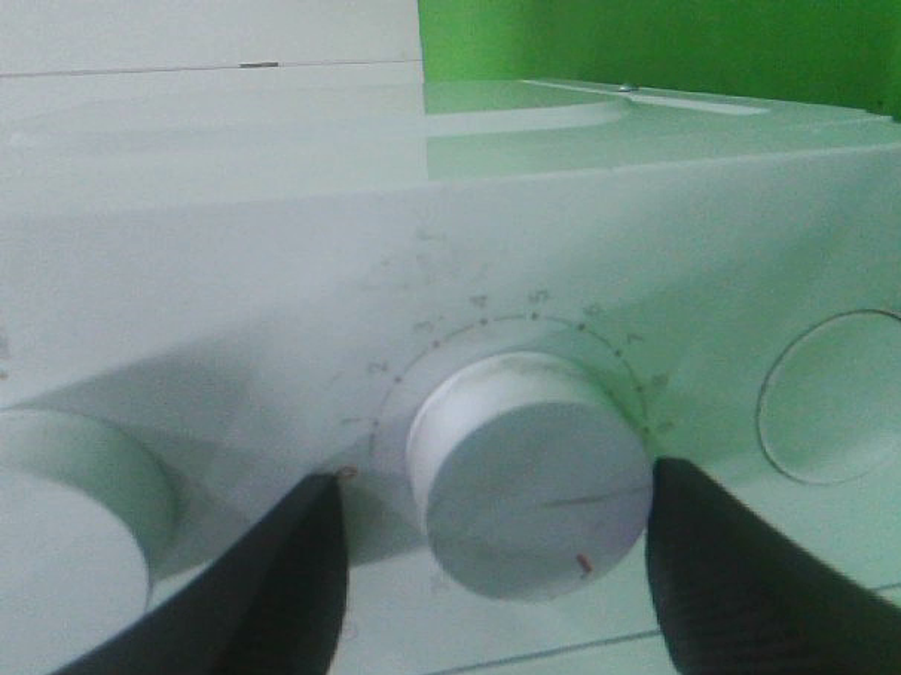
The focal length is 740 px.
Side offset from my fingertips to the white dial knob? A rough figure will do. Tell me briefly.
Answer: Probably 7 millimeters right.
Lateral offset direction of the round button relative to the TCP: left or right? Tell me briefly.
Answer: My answer: right.
From the wrist camera's point of view, how high or low is the white dial knob relative to the gripper's aim? A rough figure will do. Tell me briefly.
Answer: Estimate: 13 millimeters up.
Which direction along the image's vertical axis must the gripper shift to point at the round button? Tell me briefly.
Answer: Up, in the camera frame.
